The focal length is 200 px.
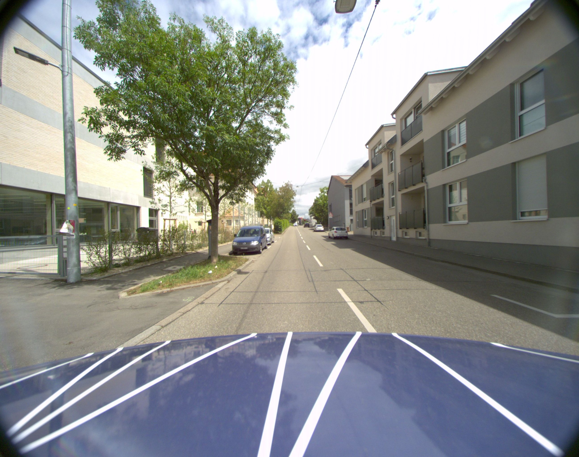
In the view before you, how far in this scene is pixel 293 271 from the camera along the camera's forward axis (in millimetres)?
7882

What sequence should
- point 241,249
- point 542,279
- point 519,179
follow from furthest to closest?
point 241,249
point 519,179
point 542,279

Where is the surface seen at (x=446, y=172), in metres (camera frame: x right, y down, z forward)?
(8.13, -3.03, 10.62)

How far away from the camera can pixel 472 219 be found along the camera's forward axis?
9137 mm

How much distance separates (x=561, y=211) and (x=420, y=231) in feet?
22.7

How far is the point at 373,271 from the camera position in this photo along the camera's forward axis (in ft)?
24.5

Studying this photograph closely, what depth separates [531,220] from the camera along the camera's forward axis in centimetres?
701

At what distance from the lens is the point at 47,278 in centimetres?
646

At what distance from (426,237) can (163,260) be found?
1459 cm

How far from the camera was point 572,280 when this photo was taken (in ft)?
18.1

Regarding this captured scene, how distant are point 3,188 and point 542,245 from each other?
21.3 meters

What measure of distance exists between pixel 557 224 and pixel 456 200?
4478mm

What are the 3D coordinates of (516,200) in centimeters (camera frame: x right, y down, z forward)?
(821, -111, 739)

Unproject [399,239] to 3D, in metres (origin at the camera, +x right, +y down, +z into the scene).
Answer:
(8.37, 0.66, 15.64)

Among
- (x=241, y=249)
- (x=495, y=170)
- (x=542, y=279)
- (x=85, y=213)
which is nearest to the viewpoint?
(x=542, y=279)

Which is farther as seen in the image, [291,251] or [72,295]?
[291,251]

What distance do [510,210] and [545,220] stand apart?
0.99m

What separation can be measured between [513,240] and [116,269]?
14.8 m

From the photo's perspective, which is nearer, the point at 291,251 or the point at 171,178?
the point at 171,178

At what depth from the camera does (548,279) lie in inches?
225

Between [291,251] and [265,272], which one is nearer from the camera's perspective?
[265,272]

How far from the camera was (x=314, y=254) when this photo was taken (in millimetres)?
12093

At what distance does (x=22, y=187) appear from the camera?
9.63 m
